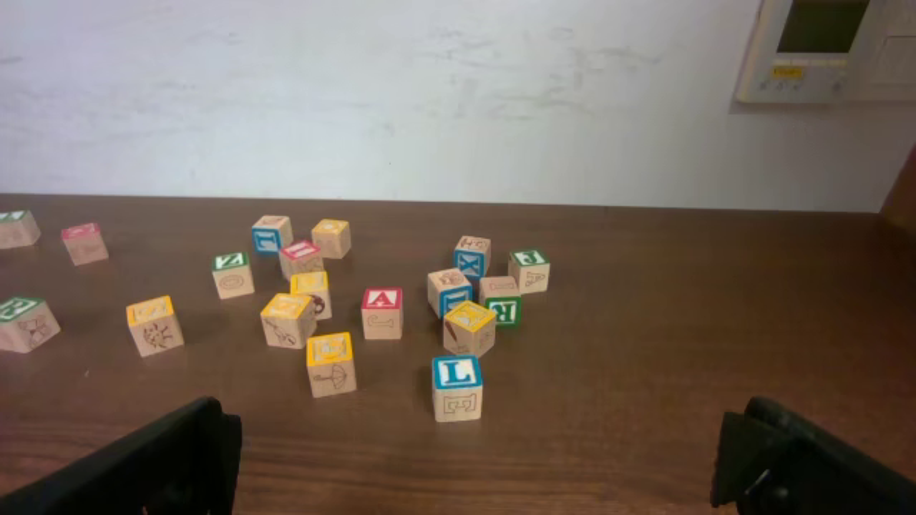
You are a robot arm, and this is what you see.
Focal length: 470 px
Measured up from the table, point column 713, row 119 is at 0.117 meters.
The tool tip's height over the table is 0.170 meters.
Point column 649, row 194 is 0.015 meters above the table.
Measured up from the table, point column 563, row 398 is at 0.000 meters.
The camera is 0.246 meters above the table.
